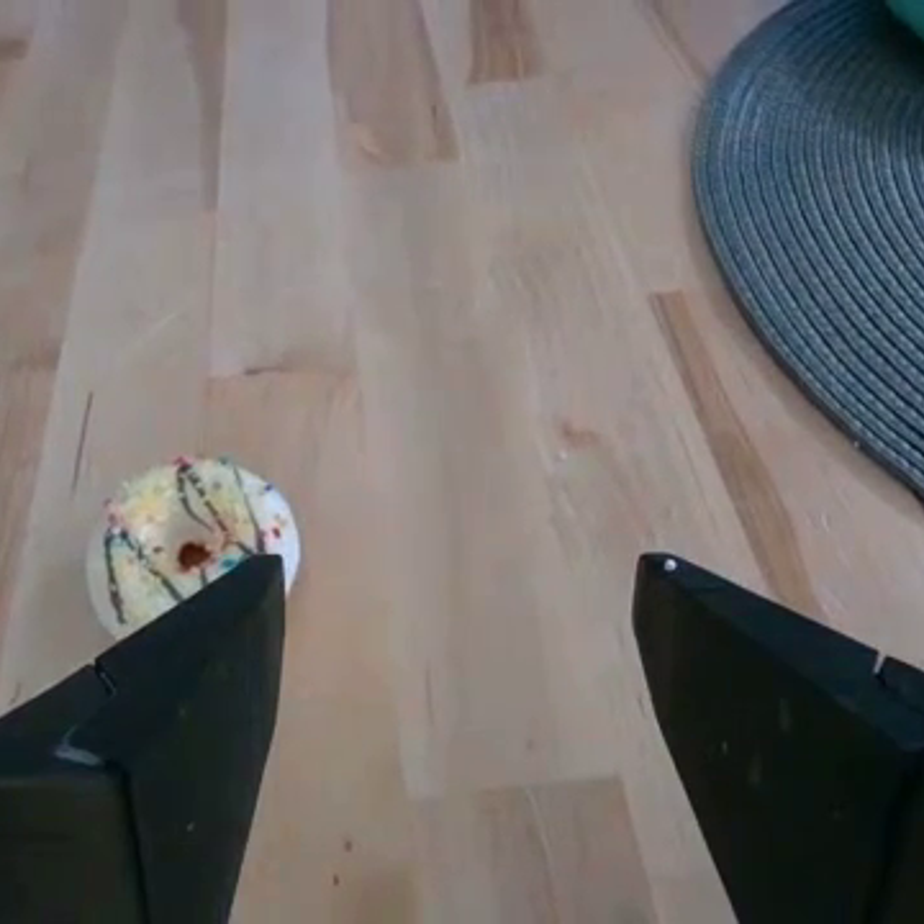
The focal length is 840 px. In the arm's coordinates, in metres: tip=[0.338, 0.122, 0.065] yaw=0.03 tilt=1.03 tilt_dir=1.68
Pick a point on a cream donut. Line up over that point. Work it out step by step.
Cream donut: at (201, 514)
Going straight down, the gripper lands at: (500, 783)
Gap right in the image ≈ -0.062 m
Gap up in the image ≈ 0.055 m
Image right, in the arm's axes = (cos(yaw), sin(yaw)) = (cos(0.03), sin(0.03)) = (1.000, 0.030)
Image up, in the arm's axes = (-sin(yaw), cos(yaw)) = (-0.030, 1.000)
Move = gap right × image right + gap up × image up = -0.062 × (1.000, 0.030) + 0.055 × (-0.030, 1.000) = (-0.064, 0.053) m
Goal = tip + move = (0.338, 0.122) + (-0.064, 0.053) = (0.274, 0.175) m
Distance to move = √((-0.064)² + 0.053²) = 0.083 m
Lined up before the move (within 0.02 m)? 0.083 ≥ 0.02, so no
